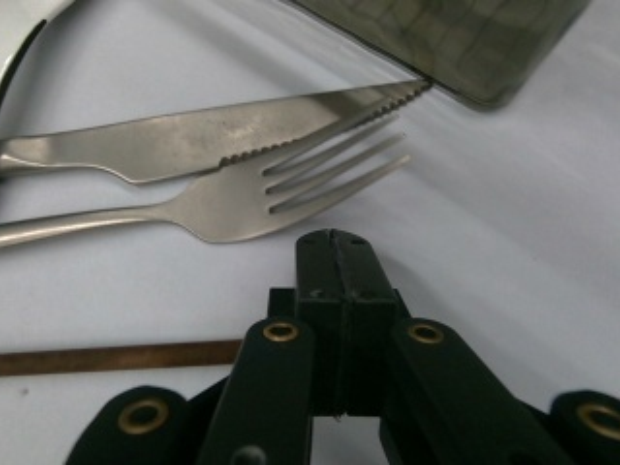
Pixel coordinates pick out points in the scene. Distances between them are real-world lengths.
Distance (point (570, 254), point (136, 22)) - 0.15 m.
estimated depth of the thin brown chopstick at (49, 361) - 0.10 m.
distance from camera to the metal fork at (235, 206) - 0.12 m.
line length the metal knife at (194, 136) to point (266, 258) - 0.04 m.
range to the metal knife at (194, 136) - 0.12 m.
point (181, 204) camera depth - 0.12 m.
point (136, 22) vs point (57, 421) nearer camera - Point (57, 421).
point (316, 227) camera distance - 0.12 m.
